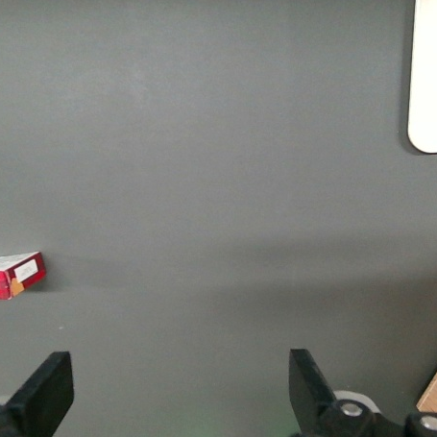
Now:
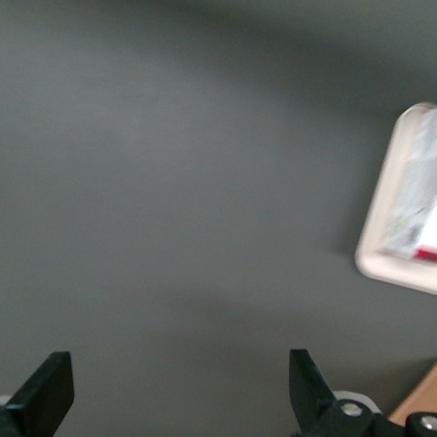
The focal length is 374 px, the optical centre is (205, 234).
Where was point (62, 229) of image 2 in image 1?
[103, 200]
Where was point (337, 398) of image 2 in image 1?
on the gripper
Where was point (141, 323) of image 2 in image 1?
[205, 268]
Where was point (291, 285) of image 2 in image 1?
[344, 188]
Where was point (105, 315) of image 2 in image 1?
[168, 270]
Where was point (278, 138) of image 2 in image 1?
[288, 35]
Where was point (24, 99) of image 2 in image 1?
[24, 84]
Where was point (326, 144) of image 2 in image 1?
[343, 23]
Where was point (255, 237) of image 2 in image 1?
[294, 149]
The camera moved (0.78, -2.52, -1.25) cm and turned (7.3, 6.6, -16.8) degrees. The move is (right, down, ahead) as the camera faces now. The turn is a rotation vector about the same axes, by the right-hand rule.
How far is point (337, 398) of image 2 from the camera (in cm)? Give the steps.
Match in image 1: it moves with the camera, so can't triangulate
Estimated depth ~ 11.3 cm
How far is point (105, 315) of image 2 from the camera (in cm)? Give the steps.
Match in image 1: (168, 270)
Lens distortion: small
Corrected for the turn = (168, 270) rotated by (-7.3, -6.6, 16.8) degrees = (107, 300)
Parallax in y = 300 - 315 = -15 px
Pixels from centre = 300 - 234 = 66 px
Depth = (focal length * move down - pixels from centre * move ahead) / parallax = (374 * (-2.52) - 66 * (-1.25)) / (-15) = (-942.48 - (-82.5)) / (-15) = -859.98 / (-15) = 57.3 cm
